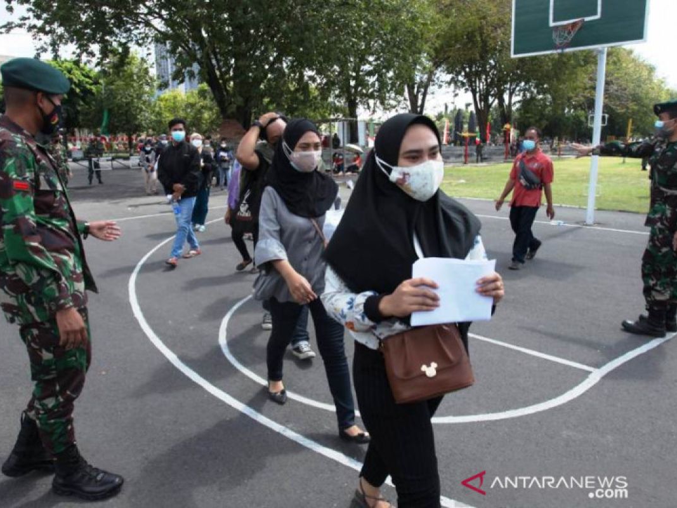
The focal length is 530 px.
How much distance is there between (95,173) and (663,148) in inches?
1099

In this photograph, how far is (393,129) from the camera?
85.6 inches

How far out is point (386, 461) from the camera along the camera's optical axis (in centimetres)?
225

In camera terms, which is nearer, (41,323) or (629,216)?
(41,323)

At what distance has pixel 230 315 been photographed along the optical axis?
6.17 m

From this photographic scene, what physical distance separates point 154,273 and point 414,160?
22.3 feet

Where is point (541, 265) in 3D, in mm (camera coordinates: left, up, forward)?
(-3170, -174, 8201)

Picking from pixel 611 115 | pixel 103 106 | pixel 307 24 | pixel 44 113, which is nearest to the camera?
pixel 44 113

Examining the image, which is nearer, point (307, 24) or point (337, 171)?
point (307, 24)

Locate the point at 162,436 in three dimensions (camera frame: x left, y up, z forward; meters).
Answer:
(1.21, -1.26, 3.63)

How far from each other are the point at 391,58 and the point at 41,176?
2351 cm

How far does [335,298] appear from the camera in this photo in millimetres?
2219

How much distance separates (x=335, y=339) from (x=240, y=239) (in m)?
4.67

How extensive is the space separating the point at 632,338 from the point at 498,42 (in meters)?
41.5

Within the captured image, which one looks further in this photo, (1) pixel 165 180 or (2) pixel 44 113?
(1) pixel 165 180

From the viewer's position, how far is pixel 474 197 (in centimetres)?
1622

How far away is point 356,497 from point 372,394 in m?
0.95

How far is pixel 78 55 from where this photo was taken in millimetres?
21210

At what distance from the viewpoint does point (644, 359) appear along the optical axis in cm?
476

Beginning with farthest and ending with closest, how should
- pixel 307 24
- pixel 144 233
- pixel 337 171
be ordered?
1. pixel 337 171
2. pixel 307 24
3. pixel 144 233

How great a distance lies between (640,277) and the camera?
7.38 m

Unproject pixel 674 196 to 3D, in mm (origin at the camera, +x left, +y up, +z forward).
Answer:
(-3287, 561, 5135)

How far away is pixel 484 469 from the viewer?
126 inches
